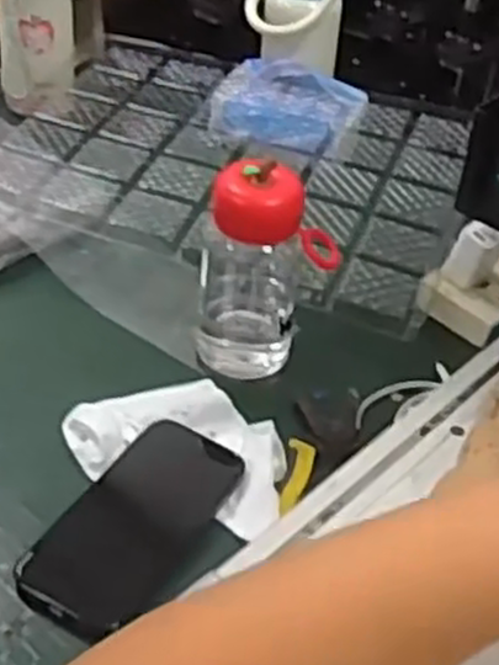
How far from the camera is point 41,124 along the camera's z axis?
0.919 meters

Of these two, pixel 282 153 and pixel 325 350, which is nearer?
pixel 325 350

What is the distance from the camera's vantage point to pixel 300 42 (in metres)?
1.042

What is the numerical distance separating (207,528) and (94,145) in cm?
42.6

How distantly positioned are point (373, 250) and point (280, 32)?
0.319m

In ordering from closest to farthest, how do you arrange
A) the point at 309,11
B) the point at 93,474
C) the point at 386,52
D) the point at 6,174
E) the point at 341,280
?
the point at 93,474, the point at 341,280, the point at 6,174, the point at 309,11, the point at 386,52

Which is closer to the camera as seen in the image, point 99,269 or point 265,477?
point 265,477

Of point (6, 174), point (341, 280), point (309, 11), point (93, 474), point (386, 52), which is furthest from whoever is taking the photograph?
point (386, 52)

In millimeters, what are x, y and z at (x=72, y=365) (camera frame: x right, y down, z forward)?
(-137, 25, 733)

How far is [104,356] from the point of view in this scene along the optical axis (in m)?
0.737

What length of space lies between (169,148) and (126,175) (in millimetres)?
55

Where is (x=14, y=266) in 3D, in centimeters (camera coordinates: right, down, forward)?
(-20.3, -5.7, 82.7)

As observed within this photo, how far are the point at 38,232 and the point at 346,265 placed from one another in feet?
0.884

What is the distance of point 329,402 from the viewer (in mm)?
747

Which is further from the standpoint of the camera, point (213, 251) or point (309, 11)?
point (309, 11)

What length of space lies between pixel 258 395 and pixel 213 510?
133mm

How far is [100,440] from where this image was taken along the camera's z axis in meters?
0.675

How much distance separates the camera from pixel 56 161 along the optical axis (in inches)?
34.63

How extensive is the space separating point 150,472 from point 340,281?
24.0 cm

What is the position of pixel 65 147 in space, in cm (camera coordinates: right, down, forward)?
(-17.1, -17.2, 89.2)

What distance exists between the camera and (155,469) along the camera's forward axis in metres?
0.652

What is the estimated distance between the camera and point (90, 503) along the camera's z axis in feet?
2.087

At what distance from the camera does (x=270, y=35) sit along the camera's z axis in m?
1.033
